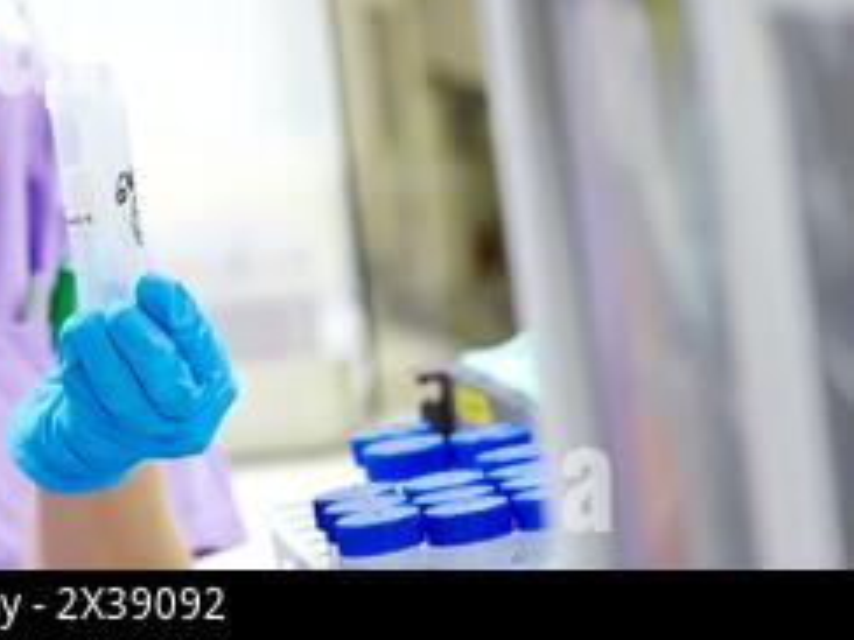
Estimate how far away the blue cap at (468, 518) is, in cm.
153.4
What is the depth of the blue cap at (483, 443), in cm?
161.7
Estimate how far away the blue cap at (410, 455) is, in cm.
161.3
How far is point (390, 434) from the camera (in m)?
1.66
